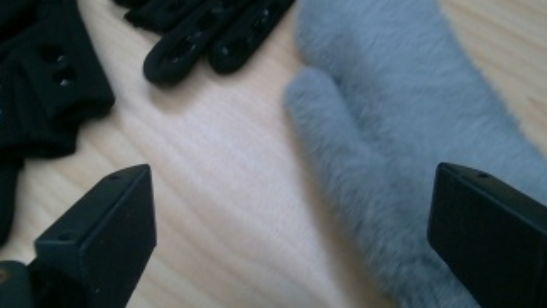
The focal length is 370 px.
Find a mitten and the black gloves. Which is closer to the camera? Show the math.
Mitten: at (411, 148), depth: about 14.7 cm
Black gloves: at (213, 5), depth: about 19.7 cm
Comparison: 14.7 < 19.7
Answer: mitten
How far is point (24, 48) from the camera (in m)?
0.172
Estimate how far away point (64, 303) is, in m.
0.065
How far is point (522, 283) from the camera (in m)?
0.067
